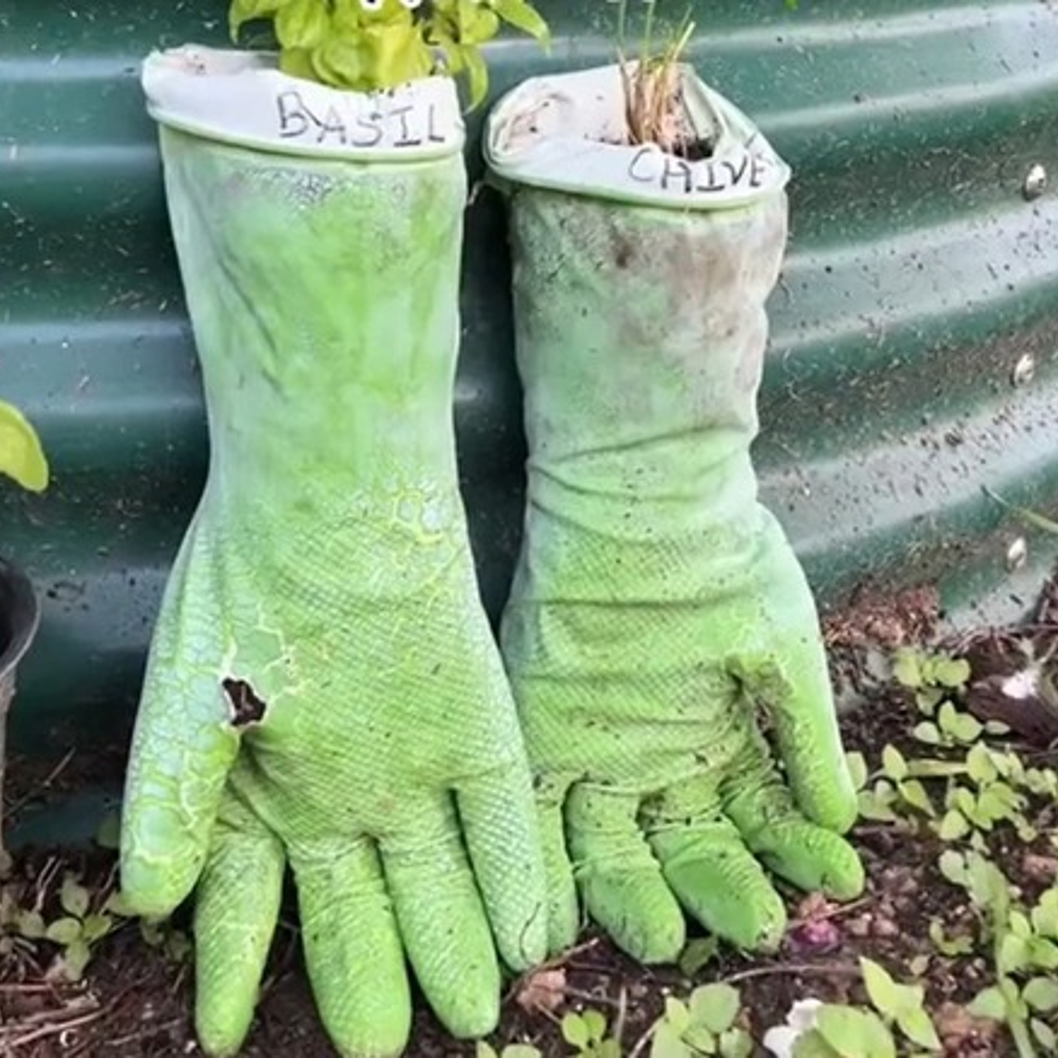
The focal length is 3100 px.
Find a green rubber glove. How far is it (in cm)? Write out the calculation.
Pixel: (665, 580)
Endpoints: (614, 73), (672, 957)
Span in the image = √((672 - 614)² + (957 - 73)²) = 886 px
Actual span ≈ 29.4 cm
Depth = focal length × actual span / span in the image = 3100 × 29.4 / 886 = 102.9 cm
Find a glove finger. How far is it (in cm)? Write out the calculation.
Pixel: (175, 764)
Endpoints: (155, 914), (184, 547)
Span in the image = √((184 - 155)² + (914 - 547)²) = 368 px
Actual span ≈ 11.4 cm
Depth = focal length × actual span / span in the image = 3100 × 11.4 / 368 = 96.0 cm
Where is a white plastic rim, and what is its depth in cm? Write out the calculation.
Pixel: (298, 109)
Endpoints: (141, 83), (467, 136)
Span in the image = √((467 - 141)² + (136 - 83)²) = 330 px
Actual span ≈ 9.9 cm
Depth = focal length × actual span / span in the image = 3100 × 9.9 / 330 = 93.0 cm
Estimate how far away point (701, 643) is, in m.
1.032
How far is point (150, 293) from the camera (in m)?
1.008
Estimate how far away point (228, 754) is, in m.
0.964
